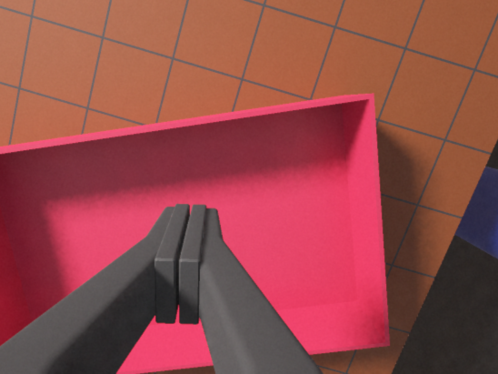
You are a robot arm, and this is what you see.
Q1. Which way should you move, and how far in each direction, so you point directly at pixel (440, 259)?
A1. 7.2 inches to the right, 3.0 inches down

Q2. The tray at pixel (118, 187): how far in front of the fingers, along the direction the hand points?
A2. 4.3 inches

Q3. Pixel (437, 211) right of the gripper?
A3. Yes

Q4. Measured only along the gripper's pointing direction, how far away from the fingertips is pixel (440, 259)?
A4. 4.1 inches

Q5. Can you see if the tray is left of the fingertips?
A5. Yes

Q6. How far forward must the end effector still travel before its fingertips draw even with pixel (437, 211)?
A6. 4.2 inches

